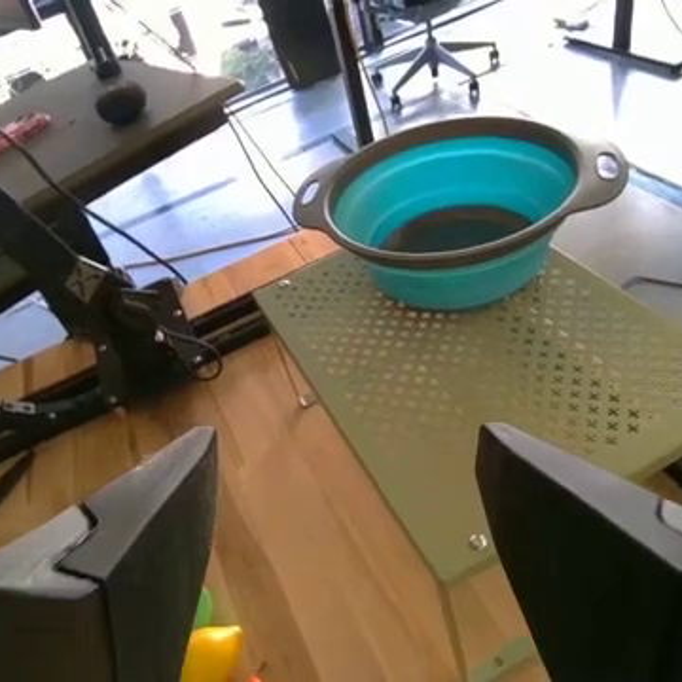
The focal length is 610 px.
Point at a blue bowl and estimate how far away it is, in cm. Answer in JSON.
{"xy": [446, 201], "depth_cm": 55.4}
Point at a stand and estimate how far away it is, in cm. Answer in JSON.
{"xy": [622, 53], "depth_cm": 300.0}
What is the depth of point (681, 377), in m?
0.38
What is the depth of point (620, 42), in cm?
301.1
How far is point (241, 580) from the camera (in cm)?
52.7
